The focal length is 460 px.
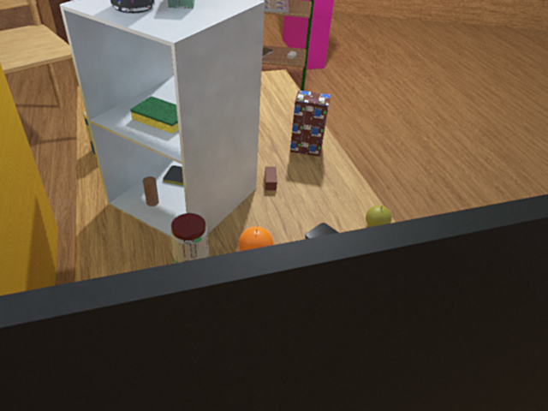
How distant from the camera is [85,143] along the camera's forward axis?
1.29 meters

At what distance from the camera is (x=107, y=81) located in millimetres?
951

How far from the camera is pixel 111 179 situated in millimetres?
1077

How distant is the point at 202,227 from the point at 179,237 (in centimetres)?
4.8

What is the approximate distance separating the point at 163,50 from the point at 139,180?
0.33 metres

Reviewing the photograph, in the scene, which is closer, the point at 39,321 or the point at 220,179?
the point at 39,321

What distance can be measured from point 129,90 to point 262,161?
41.2cm

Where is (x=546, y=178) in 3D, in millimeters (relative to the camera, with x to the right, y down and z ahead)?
(1412, -140, 2371)

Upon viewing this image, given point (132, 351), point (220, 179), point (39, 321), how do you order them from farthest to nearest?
point (220, 179)
point (132, 351)
point (39, 321)

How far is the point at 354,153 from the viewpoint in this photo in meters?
2.43

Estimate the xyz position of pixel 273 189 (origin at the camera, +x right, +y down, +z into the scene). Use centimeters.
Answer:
(-0.1, -4.1, 118.3)

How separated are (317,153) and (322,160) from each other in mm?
26

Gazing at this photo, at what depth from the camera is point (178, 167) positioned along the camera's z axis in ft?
3.97

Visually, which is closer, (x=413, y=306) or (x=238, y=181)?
(x=413, y=306)

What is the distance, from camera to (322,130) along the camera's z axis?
49.39 inches

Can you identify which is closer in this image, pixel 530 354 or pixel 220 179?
pixel 530 354

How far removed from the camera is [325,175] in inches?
49.07

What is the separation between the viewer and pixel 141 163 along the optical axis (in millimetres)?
1148

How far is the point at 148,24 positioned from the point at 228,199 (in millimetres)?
437

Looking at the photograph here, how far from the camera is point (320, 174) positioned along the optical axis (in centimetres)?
125.1

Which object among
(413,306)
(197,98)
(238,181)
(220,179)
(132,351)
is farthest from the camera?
(238,181)

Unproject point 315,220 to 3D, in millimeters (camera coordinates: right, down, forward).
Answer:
(101, 36, 1111)

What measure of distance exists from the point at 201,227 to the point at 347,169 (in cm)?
53.1
